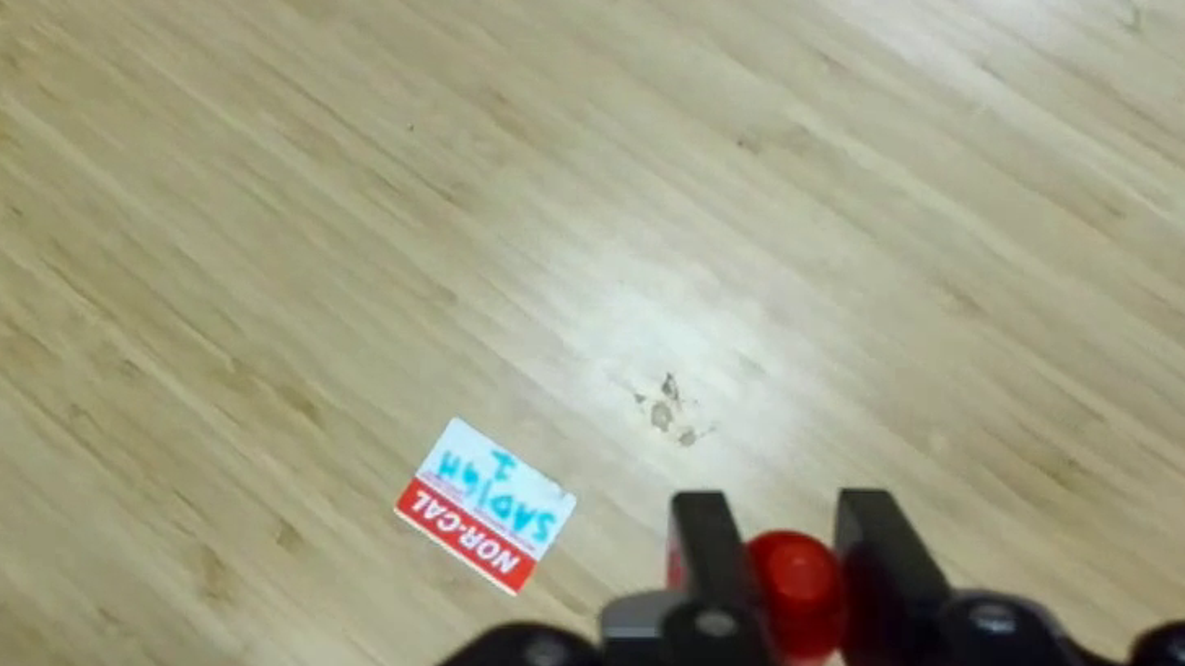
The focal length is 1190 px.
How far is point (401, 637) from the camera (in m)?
0.388
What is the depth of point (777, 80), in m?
0.386
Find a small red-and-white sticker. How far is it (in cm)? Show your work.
Location: (485, 507)
Edge pixels: (421, 463), (547, 547)
Apparent span = sqrt((547 - 421)**2 + (547 - 463)**2) = 151 px
Real span ~ 5.0 cm
Distance = focal length * real span / apparent span = 1190 * 5.0 / 151 = 39.4 cm
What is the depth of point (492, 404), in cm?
39.1
